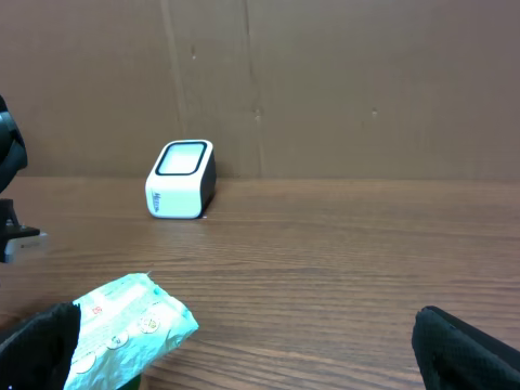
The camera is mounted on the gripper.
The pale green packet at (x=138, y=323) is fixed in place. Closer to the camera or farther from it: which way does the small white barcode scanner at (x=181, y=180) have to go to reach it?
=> closer
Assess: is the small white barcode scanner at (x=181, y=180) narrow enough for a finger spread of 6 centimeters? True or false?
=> false
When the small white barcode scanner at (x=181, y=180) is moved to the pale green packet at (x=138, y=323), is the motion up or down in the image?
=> down
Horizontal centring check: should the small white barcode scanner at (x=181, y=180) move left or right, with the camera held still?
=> right
